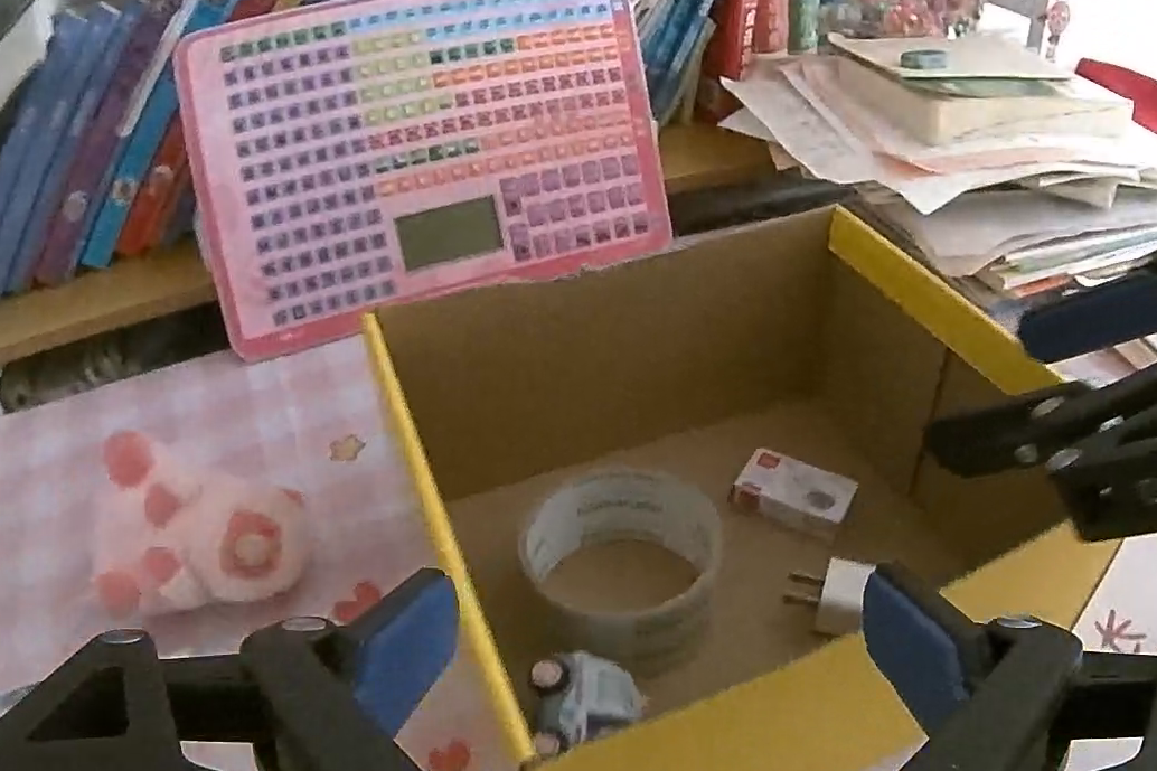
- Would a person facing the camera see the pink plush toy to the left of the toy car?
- No
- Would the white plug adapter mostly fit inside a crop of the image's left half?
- No
